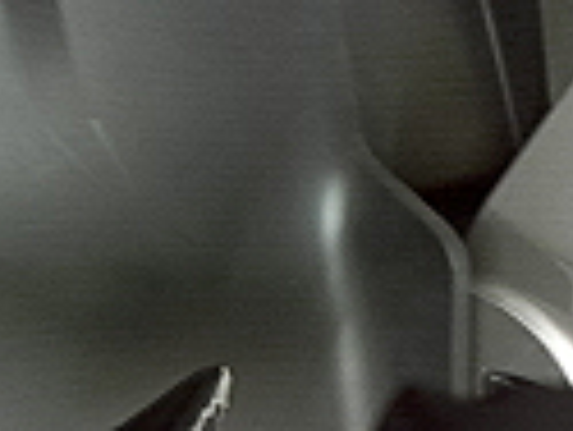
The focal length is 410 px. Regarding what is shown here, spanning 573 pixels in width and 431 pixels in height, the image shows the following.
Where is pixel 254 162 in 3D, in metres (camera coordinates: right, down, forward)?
(-0.014, -0.022, 0.174)

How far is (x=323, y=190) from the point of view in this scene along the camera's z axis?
18.9 cm

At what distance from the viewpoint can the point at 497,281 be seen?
0.559 feet

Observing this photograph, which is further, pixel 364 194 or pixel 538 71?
pixel 538 71

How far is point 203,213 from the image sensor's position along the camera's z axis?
0.531ft

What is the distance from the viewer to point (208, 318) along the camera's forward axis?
0.163 metres

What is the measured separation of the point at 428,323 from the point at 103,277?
0.133 meters

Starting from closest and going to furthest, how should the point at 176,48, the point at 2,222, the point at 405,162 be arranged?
the point at 2,222 < the point at 176,48 < the point at 405,162

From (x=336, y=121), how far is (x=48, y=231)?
13.0cm

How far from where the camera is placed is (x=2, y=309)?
0.123 m

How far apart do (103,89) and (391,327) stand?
6.04 inches

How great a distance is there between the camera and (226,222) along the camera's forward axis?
0.550 feet

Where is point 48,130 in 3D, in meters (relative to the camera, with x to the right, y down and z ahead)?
(-0.077, -0.028, 0.131)

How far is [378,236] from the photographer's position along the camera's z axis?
18.3cm

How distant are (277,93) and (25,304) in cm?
12.5

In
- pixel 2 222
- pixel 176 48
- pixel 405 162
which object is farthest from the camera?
pixel 405 162

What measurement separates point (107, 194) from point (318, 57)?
0.113m

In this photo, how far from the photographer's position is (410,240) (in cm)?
17.5

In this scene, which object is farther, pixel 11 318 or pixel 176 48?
pixel 176 48

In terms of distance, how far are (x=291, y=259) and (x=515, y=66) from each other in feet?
0.839

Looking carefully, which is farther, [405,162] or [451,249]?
[405,162]

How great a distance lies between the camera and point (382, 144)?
0.838 feet

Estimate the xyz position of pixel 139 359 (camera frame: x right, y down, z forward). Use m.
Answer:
(-0.054, 0.053, 0.147)
